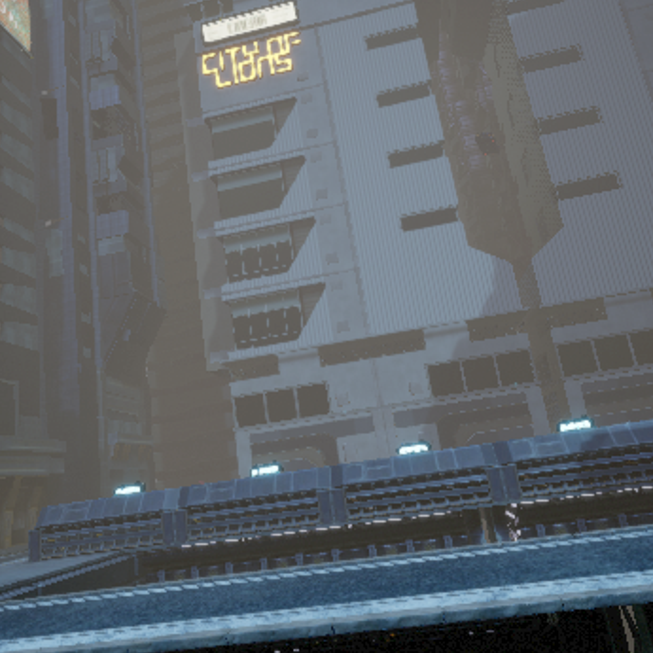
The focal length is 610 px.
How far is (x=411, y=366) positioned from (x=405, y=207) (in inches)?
533

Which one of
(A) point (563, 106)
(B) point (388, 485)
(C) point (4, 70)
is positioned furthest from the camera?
(A) point (563, 106)

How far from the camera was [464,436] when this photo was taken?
1833 inches

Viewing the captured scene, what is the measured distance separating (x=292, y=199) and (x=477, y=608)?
48.6 meters

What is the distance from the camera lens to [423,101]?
53191 millimetres

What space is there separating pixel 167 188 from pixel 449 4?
3733 cm

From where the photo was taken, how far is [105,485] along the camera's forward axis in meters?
44.0

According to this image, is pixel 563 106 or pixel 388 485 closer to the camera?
pixel 388 485

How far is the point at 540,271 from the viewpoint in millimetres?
48410

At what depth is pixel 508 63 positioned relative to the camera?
2215 inches

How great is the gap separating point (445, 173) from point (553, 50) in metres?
14.2

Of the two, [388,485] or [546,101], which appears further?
[546,101]

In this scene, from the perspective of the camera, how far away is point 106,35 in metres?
53.5

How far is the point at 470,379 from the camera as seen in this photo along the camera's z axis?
4761cm

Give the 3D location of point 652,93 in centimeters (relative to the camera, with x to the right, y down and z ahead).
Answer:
(2631, -1897, 5021)

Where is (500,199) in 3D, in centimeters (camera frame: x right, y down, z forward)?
(2130, -1573, 7555)

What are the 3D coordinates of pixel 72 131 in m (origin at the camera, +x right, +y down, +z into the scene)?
(-21.29, -16.35, 49.46)

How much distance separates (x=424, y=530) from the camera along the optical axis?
21.7m

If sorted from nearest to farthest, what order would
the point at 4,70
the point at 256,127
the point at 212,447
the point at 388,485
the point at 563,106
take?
the point at 388,485 < the point at 4,70 < the point at 563,106 < the point at 256,127 < the point at 212,447

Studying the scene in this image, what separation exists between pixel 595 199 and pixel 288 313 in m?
26.2

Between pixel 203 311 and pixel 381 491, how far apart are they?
36.6 meters

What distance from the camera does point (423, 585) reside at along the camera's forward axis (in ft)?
27.8

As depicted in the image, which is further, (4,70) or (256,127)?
(256,127)
